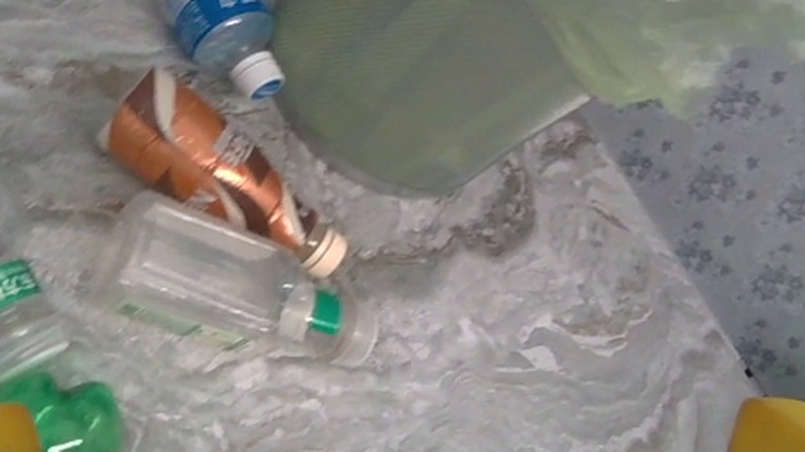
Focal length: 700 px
Seen from in front of a backlit sign showing this photo, does the copper-brown bottle @ (193,149) appear to the left or right of the green cap @ (325,313)? Answer: Left
Turn the photo upside down with a half-turn. Is the green cap @ (325,313) then to the right or left of the copper-brown bottle @ (193,149)? Answer: Left
